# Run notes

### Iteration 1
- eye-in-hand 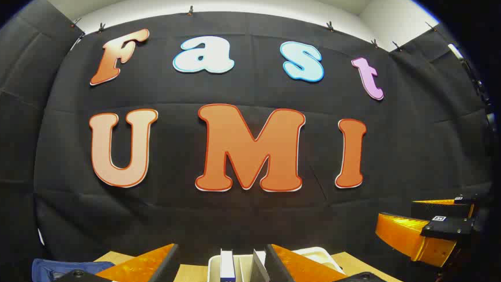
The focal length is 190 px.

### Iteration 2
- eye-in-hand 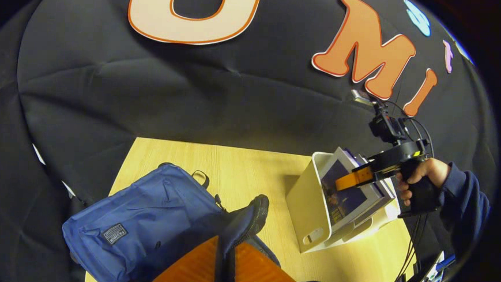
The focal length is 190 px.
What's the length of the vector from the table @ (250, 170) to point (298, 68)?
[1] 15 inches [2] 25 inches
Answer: 1

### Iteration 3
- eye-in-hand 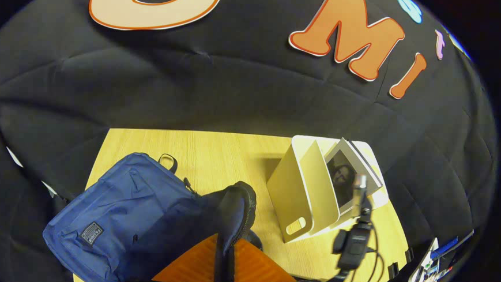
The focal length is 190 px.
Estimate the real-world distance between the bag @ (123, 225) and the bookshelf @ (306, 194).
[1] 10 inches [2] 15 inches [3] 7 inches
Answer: 2
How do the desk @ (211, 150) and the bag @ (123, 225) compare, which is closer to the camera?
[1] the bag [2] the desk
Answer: 1
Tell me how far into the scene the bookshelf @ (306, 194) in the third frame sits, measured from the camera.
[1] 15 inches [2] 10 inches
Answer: 1
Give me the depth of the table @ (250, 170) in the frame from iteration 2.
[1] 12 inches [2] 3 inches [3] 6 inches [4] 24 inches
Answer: 4
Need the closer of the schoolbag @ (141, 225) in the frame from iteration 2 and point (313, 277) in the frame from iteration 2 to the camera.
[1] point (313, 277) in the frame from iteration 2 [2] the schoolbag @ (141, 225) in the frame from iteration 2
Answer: 2
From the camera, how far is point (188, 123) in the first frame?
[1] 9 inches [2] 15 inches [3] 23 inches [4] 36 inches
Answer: 3
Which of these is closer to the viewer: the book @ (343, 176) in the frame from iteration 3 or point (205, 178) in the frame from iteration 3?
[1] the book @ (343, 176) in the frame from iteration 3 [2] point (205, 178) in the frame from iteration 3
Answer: 1
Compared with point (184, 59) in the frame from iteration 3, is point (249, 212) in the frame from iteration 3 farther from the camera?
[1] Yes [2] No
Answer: 2
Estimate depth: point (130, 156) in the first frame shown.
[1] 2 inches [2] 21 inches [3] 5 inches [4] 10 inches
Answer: 2
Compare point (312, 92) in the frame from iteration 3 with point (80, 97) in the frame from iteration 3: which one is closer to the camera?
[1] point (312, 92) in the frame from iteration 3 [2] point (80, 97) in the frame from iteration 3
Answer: 2
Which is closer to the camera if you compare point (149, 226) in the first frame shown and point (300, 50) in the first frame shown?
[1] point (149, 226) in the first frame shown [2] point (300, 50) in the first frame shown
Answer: 1
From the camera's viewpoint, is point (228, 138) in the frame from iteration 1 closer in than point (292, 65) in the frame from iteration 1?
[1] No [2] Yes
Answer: 2
